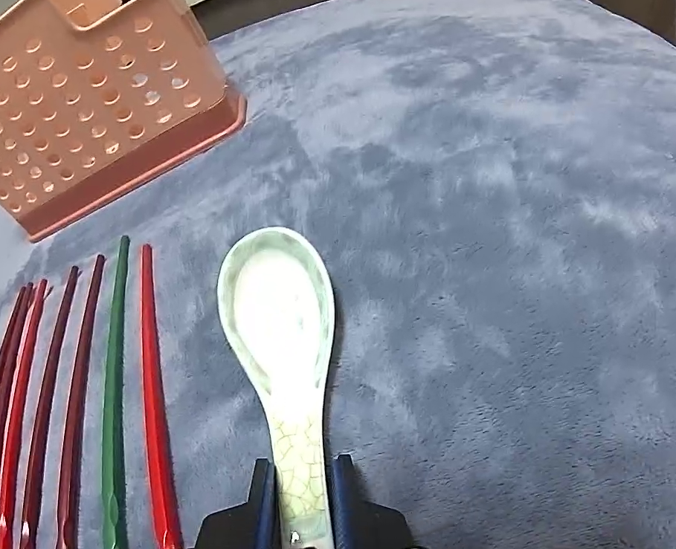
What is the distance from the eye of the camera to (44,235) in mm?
286

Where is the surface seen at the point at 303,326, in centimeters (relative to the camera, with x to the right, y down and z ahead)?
(-1.1, 1.6, 14.5)

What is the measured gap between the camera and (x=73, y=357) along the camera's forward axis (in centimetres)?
18.6

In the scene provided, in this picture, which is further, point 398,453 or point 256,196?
point 256,196

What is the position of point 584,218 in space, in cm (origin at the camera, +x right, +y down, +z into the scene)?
(8.7, -2.3, 14.7)

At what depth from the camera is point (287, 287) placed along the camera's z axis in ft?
0.51

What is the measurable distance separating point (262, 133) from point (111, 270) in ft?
0.36

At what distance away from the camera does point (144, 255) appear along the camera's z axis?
207 millimetres

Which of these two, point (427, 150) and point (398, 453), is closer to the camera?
point (398, 453)

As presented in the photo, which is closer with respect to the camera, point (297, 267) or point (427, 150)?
point (297, 267)

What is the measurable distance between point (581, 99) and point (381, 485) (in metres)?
0.19

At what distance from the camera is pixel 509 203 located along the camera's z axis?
16.1cm

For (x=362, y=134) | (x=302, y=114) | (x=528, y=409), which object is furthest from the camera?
(x=302, y=114)

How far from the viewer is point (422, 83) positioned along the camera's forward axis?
230 millimetres

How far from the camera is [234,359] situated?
154 millimetres

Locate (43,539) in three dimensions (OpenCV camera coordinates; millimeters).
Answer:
(-114, 97, 128)

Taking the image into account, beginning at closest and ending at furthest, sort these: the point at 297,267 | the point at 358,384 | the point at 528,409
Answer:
1. the point at 528,409
2. the point at 358,384
3. the point at 297,267

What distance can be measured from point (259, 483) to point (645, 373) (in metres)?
0.11

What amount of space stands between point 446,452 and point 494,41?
0.24 m

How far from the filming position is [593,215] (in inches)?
5.76

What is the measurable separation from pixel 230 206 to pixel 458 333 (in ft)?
0.41

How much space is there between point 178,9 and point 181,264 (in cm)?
15.0

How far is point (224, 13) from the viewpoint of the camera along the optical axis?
0.68 meters
